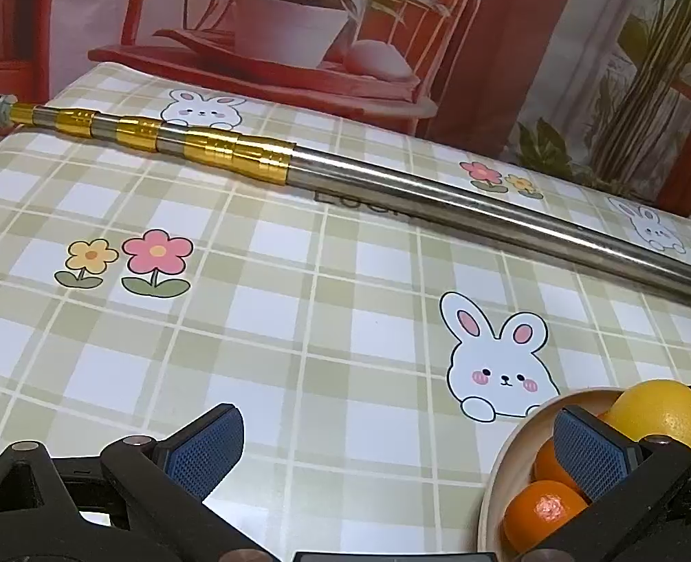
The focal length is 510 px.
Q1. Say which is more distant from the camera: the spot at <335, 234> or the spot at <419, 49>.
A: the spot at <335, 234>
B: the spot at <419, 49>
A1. B

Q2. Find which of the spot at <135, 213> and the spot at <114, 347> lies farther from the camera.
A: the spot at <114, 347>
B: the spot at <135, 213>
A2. B

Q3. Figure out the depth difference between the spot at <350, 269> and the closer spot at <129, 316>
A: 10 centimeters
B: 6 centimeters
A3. B

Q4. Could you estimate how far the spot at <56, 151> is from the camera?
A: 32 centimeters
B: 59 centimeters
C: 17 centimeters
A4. A

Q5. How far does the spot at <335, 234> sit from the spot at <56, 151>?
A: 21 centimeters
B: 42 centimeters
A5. A

